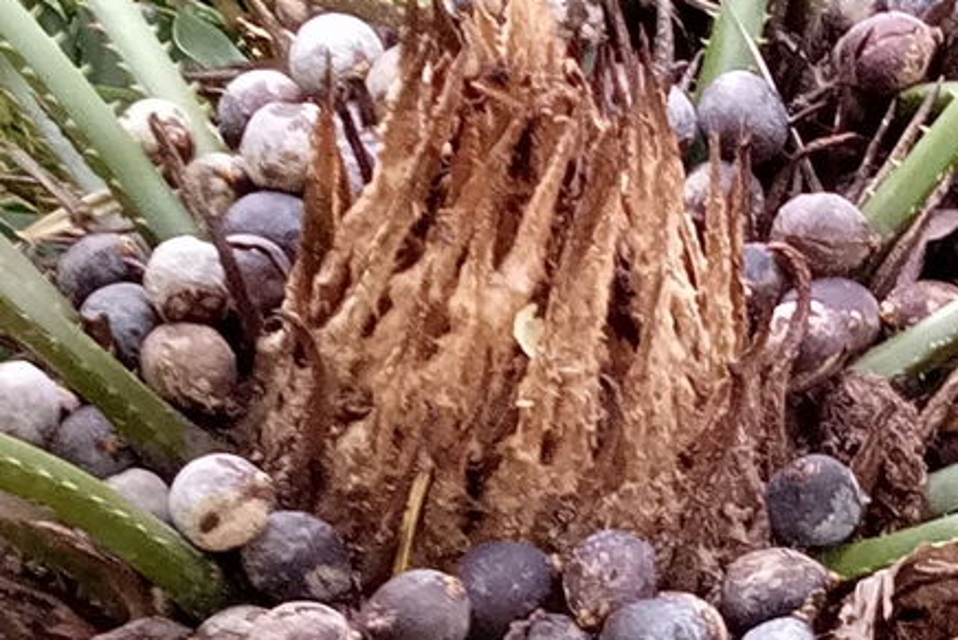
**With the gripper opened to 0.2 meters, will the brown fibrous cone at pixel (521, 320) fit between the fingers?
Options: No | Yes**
Yes

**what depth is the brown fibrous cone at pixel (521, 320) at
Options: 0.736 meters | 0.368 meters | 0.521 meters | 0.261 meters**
0.736 meters

